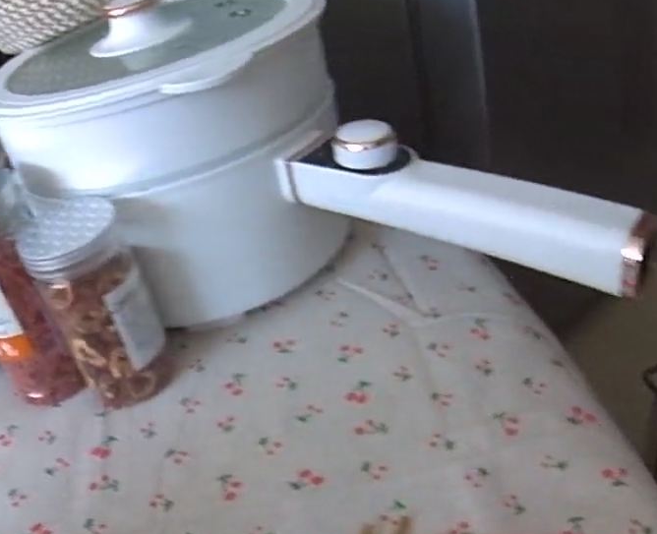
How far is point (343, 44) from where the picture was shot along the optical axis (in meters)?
0.71

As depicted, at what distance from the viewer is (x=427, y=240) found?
1.752ft

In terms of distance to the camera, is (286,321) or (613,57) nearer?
(286,321)

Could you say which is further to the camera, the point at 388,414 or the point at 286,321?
the point at 286,321

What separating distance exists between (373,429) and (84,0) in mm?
362

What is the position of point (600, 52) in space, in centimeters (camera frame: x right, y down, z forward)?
(29.9, -24.2, 73.5)

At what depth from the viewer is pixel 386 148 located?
0.40 meters

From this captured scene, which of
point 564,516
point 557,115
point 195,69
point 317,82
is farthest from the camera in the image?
point 557,115

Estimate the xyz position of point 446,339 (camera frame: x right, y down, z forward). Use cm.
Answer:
(7.3, 4.3, 44.5)

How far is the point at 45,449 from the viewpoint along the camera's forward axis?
414 millimetres

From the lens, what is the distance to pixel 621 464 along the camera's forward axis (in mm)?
346

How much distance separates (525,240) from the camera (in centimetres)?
35.6

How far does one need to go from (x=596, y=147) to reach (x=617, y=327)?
9.36 inches

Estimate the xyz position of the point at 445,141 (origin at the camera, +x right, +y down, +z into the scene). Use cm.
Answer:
(11.1, -12.1, 67.8)

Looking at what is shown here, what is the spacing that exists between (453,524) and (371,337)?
15.1cm

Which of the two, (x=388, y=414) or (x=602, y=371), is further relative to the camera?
(x=602, y=371)

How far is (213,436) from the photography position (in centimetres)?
40.5

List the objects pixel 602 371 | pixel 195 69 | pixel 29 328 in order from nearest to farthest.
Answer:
1. pixel 195 69
2. pixel 29 328
3. pixel 602 371

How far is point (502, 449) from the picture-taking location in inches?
14.45

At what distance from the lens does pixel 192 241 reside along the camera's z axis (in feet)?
1.42

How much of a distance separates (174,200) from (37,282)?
9.2 centimetres

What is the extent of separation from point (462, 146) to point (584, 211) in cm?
32.8

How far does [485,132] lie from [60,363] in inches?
16.15
